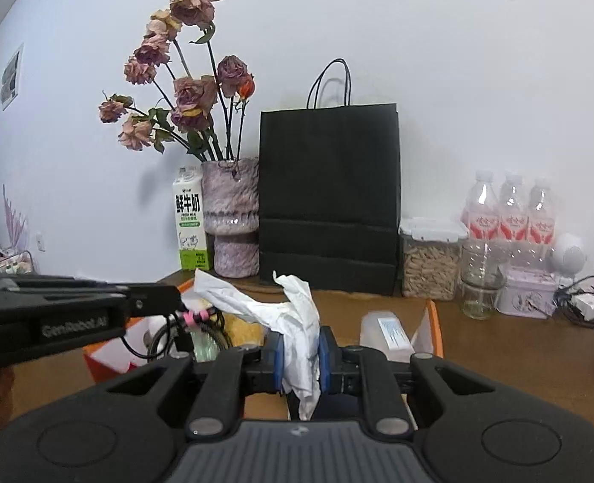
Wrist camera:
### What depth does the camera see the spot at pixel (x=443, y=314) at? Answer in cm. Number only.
46.1

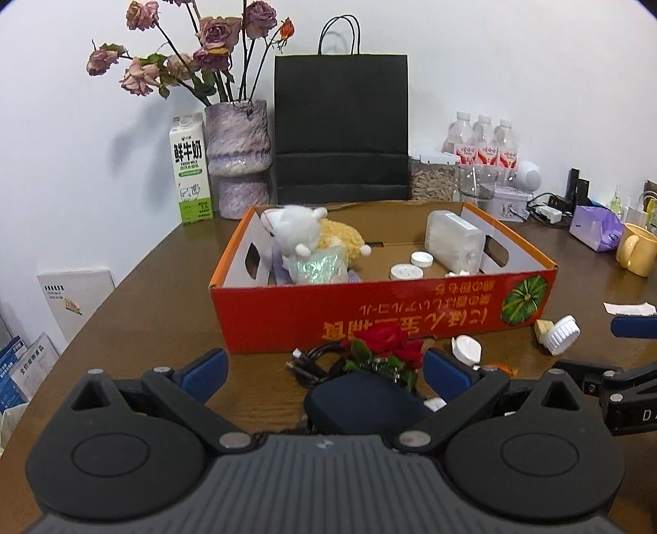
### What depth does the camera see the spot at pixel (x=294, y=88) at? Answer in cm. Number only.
49.5

